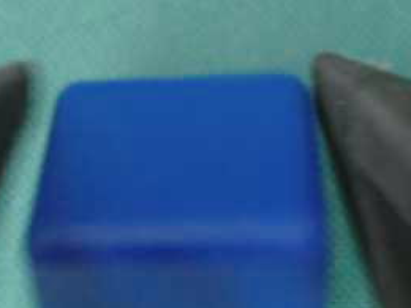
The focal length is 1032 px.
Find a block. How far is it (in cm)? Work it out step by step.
Pixel: (180, 165)
Edge pixels: (30, 231), (326, 226)
Span in the image = √((326 - 30)² + (231 - 226)²) = 296 px
Actual span ≈ 3.6 cm
Depth = focal length × actual span / span in the image = 1032 × 3.6 / 296 = 12.6 cm
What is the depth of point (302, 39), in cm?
18.8
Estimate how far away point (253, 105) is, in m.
0.141
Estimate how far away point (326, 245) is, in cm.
12.7
